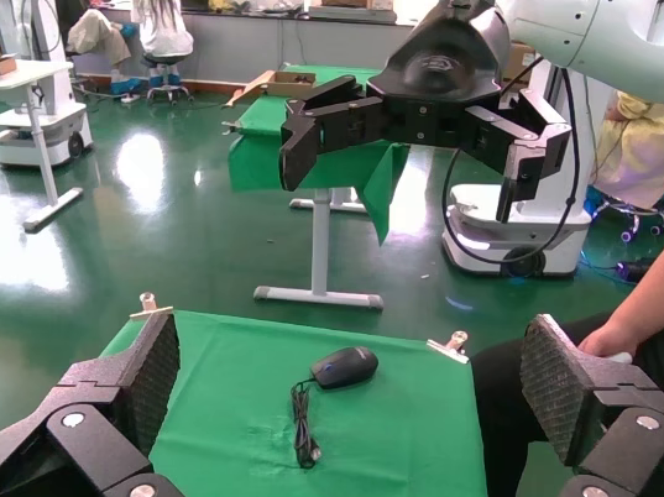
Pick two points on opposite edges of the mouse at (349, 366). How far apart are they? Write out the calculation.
Physical size ≈ 10.3 cm
Edges: (314, 379), (375, 357)
Size in the image = sqrt((375 - 314)^2 + (379 - 357)^2) = 65 px
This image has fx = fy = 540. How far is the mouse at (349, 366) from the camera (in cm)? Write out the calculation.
Distance from the camera = focal length * physical size / size in the image = 540 * 10.3 / 65 = 85.6 cm
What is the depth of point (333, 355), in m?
0.861
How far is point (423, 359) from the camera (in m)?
0.913
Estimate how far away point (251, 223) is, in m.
3.061
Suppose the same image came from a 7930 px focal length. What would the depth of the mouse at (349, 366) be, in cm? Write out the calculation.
Distance from the camera = focal length * physical size / size in the image = 7930 * 10.3 / 65 = 1256.6 cm
